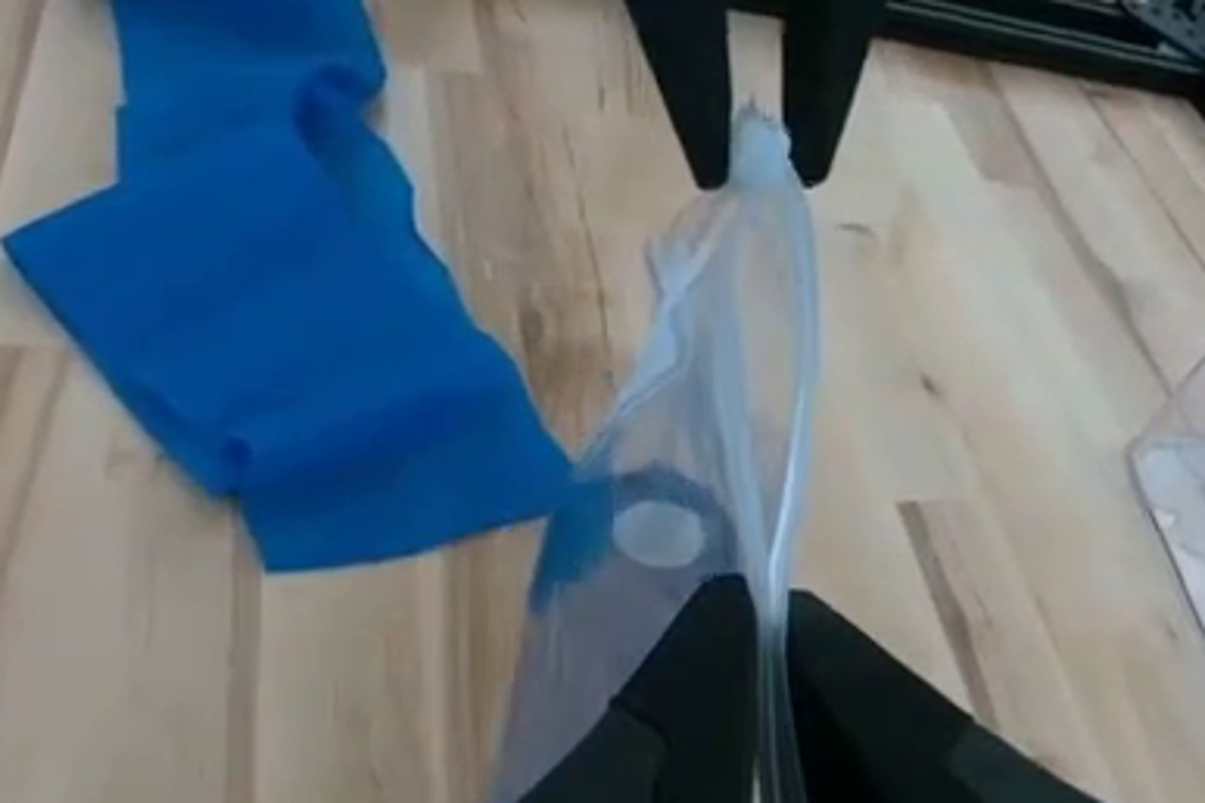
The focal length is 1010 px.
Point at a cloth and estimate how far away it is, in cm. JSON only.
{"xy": [244, 284], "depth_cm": 33.2}
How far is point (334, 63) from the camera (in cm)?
39.2
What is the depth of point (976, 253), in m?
0.49
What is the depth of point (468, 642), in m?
0.29
